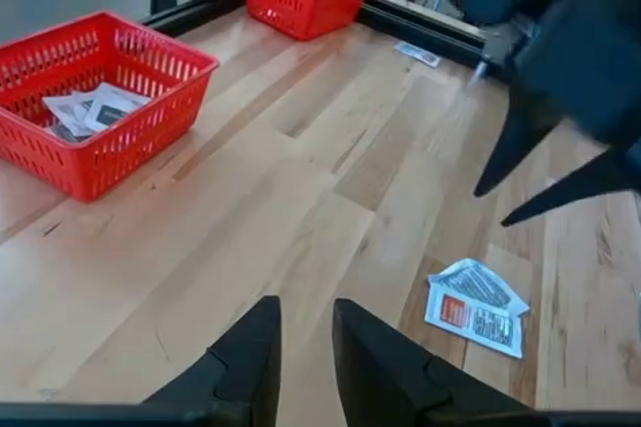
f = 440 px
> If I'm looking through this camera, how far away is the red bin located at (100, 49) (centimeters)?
35.8 cm
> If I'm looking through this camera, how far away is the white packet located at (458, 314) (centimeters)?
28.4 cm
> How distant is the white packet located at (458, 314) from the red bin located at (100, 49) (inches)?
13.6 in
